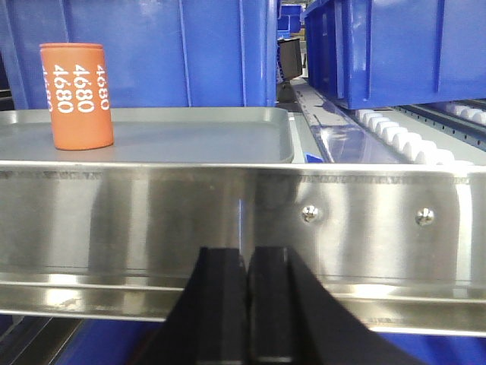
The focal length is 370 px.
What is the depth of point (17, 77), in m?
0.470
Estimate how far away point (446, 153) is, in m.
0.316
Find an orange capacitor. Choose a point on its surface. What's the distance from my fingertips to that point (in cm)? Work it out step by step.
Where the fingertips would meet: at (243, 263), depth ≈ 12.0 cm
Orange capacitor: at (76, 94), depth ≈ 28.8 cm
Forward = object depth − fingertip depth = 28.8 − 12.0 = 16.8 cm
Right of the fingertips ≈ -12.7 cm
Down from the fingertips ≈ -8.8 cm
Distance = √(forward² + right² + down²) = √(16.8² + (-12.7)² + (-8.8)²) = 22.8 cm
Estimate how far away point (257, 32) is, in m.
0.427
